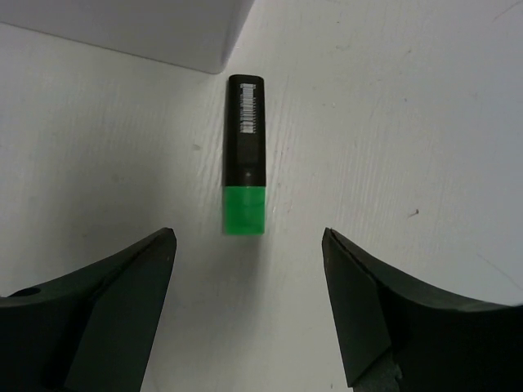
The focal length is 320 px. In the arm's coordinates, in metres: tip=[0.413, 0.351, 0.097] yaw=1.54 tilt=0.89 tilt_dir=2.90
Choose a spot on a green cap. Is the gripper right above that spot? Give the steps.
Green cap: pixel (243, 202)
Where the gripper would land: (227, 223)
Error right in the image ≈ 0.010 m
Error up in the image ≈ 0.014 m
Image right, in the arm's axes = (cos(yaw), sin(yaw)) = (cos(1.54), sin(1.54)) = (0.031, 1.000)
Image up, in the arm's axes = (-sin(yaw), cos(yaw)) = (-1.000, 0.031)
Move = error right · image right + error up · image up = 0.010 · (0.031, 1.000) + 0.014 · (-1.000, 0.031) = (-0.014, 0.010) m
Target = tip + move = (0.413, 0.351) + (-0.014, 0.010) = (0.399, 0.361) m
Length of the move = √((-0.014)² + 0.010²) = 0.017 m
Lined up (within 0.02 m)? 0.017 < 0.02, so yes
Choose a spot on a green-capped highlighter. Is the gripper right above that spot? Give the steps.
Green-capped highlighter: pixel (243, 143)
Where the gripper would land: (227, 223)
Error right in the image ≈ 0.008 m
Error up in the image ≈ 0.052 m
Image right, in the arm's axes = (cos(yaw), sin(yaw)) = (cos(1.54), sin(1.54)) = (0.031, 1.000)
Image up, in the arm's axes = (-sin(yaw), cos(yaw)) = (-1.000, 0.031)
Move = error right · image right + error up · image up = 0.008 · (0.031, 1.000) + 0.052 · (-1.000, 0.031) = (-0.052, 0.010) m
Target = tip + move = (0.413, 0.351) + (-0.052, 0.010) = (0.361, 0.361) m
Length of the move = √((-0.052)² + 0.010²) = 0.053 m
Lined up (within 0.02 m)? 0.053 ≥ 0.02, so no
